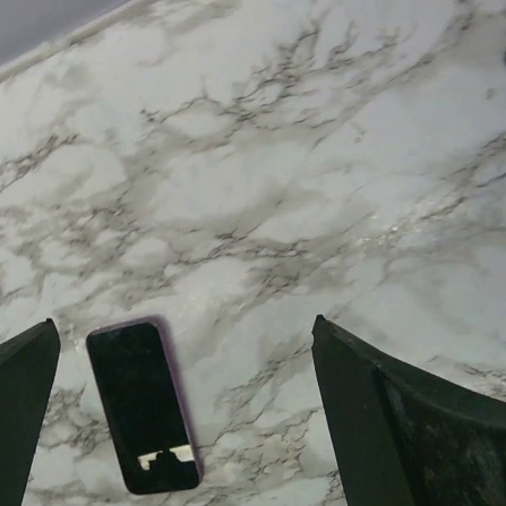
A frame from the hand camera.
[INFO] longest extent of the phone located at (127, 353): 144mm
